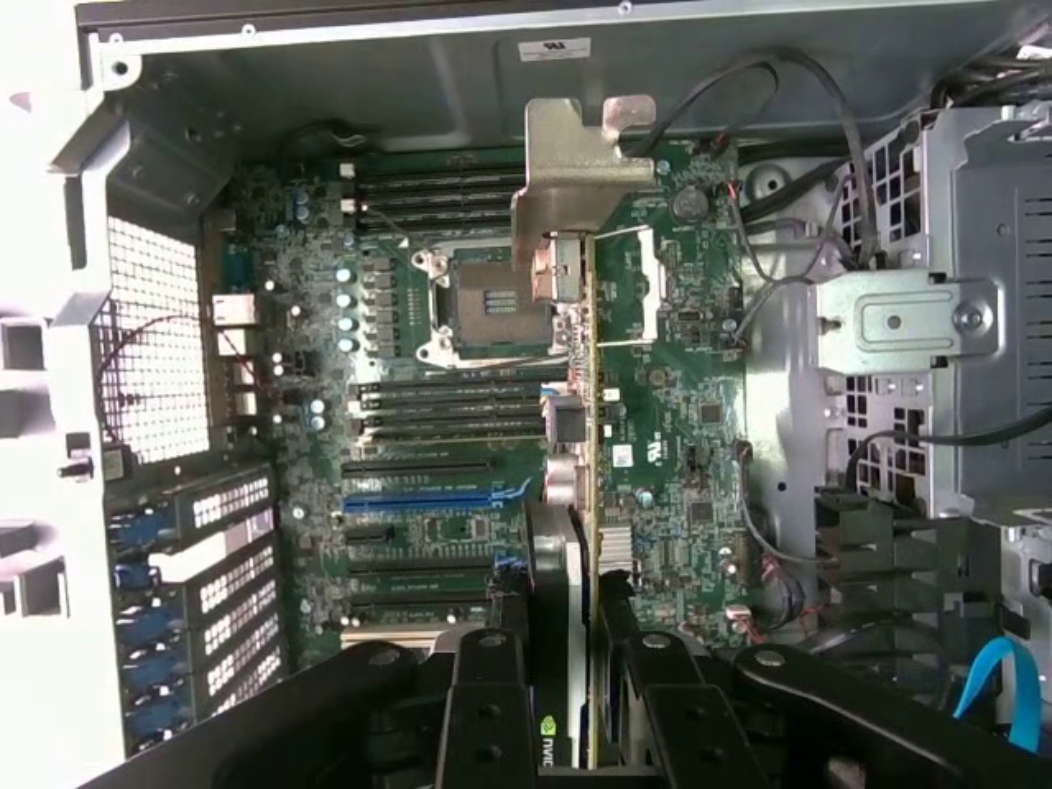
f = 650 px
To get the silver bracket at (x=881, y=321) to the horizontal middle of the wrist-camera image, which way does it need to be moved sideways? Left.
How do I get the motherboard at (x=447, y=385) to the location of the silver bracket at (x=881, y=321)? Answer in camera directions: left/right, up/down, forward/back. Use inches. Right 8.4 inches, then up 1.1 inches, then back 3.3 inches.
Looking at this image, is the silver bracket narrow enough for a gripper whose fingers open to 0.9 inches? No.
